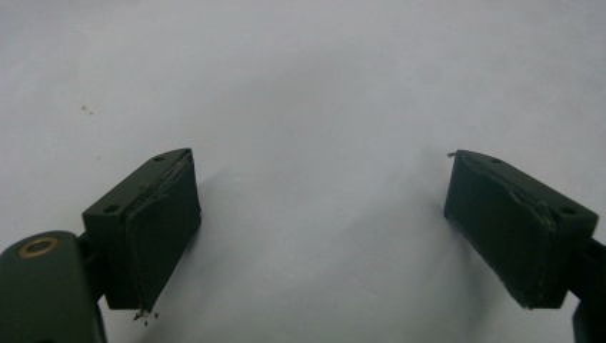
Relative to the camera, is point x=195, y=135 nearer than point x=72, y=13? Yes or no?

yes

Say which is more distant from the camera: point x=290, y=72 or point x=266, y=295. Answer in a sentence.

Checking point x=290, y=72 against point x=266, y=295, the farther from the camera turns out to be point x=290, y=72.

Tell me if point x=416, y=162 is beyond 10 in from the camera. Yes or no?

no

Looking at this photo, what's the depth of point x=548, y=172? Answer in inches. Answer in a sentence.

The z-distance from the camera to point x=548, y=172 is 4.4 in.

